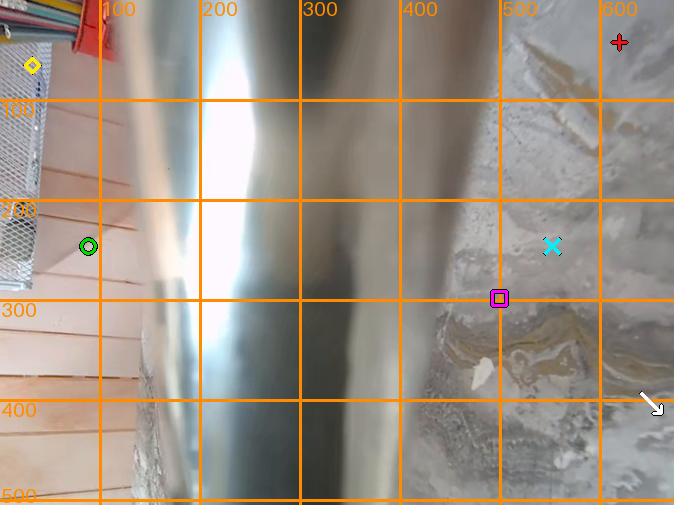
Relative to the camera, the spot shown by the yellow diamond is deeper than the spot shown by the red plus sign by 33.5 centimeters.
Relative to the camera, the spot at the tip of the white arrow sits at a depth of 14.5 centimeters.
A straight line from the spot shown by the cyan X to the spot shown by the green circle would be 58.5 centimeters long.
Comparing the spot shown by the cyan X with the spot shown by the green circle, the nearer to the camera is the spot shown by the cyan X.
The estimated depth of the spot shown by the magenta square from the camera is 19.0 centimeters.
